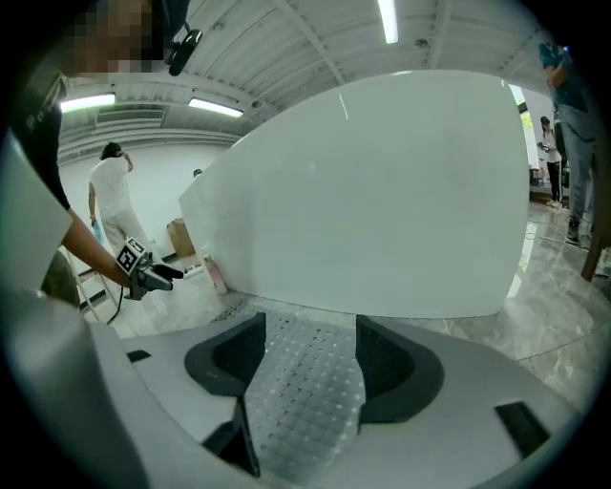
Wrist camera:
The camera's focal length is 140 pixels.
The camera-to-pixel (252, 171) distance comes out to 35.8 centimeters.
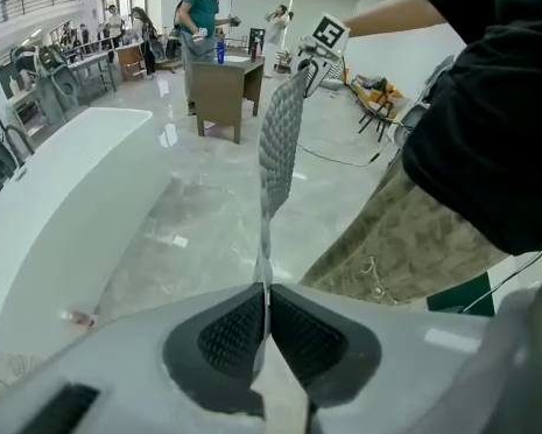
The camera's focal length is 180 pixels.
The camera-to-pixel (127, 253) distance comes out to 93.1 centimeters.
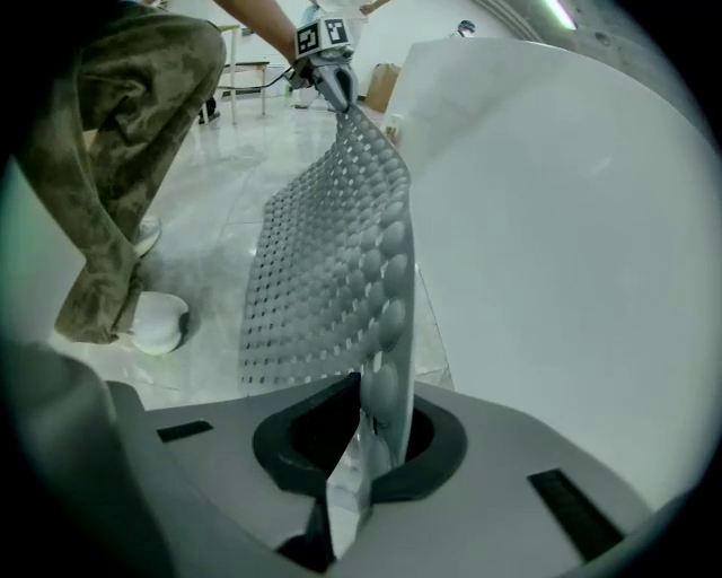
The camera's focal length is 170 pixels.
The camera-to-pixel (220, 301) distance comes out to 29.1 centimeters.
